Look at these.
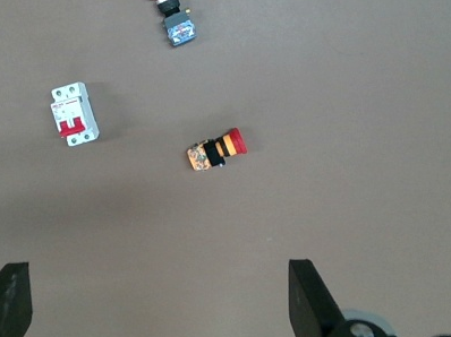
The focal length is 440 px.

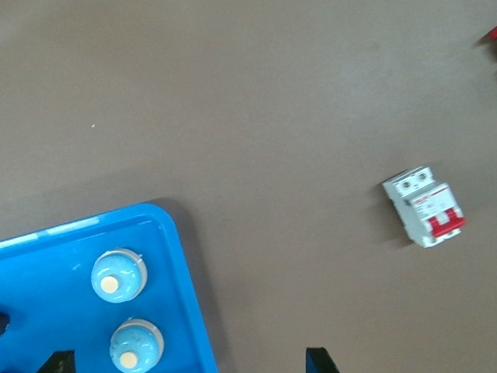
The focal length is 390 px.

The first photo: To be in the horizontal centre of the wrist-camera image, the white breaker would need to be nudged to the right.
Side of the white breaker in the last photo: right.
